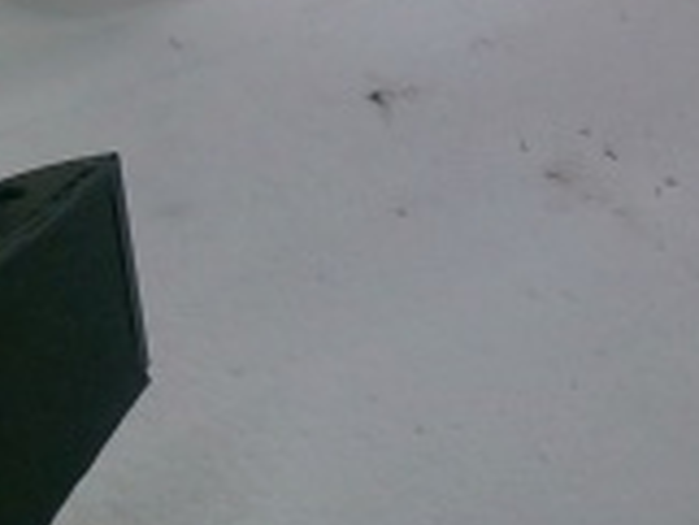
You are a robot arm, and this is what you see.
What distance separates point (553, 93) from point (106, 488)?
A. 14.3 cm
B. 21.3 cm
A.
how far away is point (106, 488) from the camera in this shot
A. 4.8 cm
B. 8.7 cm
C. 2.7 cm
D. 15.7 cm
D.
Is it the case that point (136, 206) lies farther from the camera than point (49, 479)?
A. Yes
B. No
A.
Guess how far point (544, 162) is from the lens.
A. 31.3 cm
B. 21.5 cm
B.
